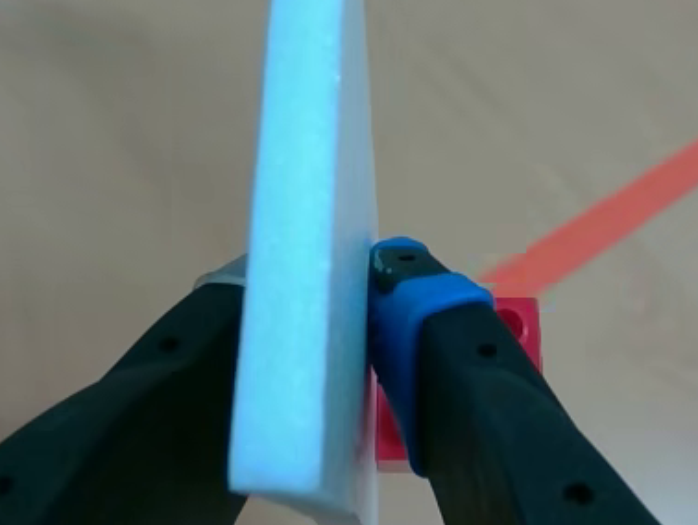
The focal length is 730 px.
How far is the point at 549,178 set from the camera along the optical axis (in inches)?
13.60

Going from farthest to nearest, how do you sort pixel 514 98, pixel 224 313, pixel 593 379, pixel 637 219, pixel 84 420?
pixel 514 98 → pixel 637 219 → pixel 593 379 → pixel 224 313 → pixel 84 420

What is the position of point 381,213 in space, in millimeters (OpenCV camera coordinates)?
(15, -22, 324)

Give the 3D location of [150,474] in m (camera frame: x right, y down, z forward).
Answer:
(-0.022, 0.024, 0.084)

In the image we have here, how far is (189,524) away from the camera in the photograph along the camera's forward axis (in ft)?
0.311

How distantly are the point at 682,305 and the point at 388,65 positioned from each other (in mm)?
189

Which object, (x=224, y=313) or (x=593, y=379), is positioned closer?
(x=224, y=313)

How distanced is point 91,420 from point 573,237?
0.283 metres

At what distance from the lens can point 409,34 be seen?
0.390 meters

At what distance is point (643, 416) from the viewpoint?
0.283 m

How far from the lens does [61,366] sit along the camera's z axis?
0.894 feet

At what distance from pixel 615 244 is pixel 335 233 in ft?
0.911

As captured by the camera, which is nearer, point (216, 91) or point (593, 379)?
point (593, 379)

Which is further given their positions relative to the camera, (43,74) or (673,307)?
(43,74)

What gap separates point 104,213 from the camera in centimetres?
31.0

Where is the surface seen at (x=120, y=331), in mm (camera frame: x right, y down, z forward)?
(-85, 26, 282)

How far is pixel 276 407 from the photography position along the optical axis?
0.232 feet

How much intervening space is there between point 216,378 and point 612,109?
0.335m

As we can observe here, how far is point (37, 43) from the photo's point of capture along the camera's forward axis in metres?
0.358

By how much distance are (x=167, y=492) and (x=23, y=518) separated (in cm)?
2.5

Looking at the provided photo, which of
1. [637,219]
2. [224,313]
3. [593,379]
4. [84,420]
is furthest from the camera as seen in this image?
[637,219]

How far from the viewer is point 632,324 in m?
0.305

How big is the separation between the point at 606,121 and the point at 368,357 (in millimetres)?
301
